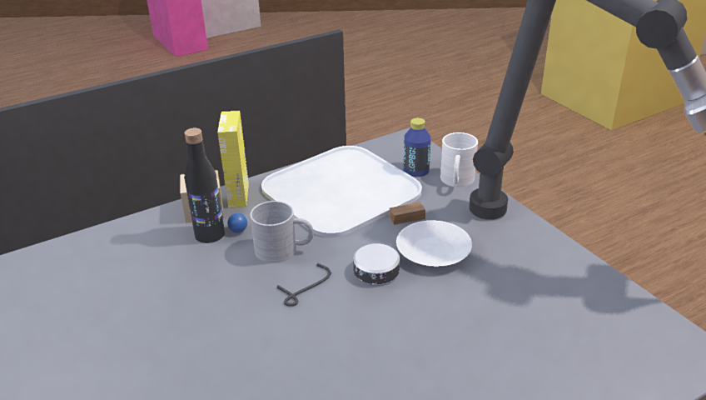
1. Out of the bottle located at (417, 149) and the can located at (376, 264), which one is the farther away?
bottle
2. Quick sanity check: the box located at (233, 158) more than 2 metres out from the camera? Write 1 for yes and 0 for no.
0
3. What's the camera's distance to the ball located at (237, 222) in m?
1.40
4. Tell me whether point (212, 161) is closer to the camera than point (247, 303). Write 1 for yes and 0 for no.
0
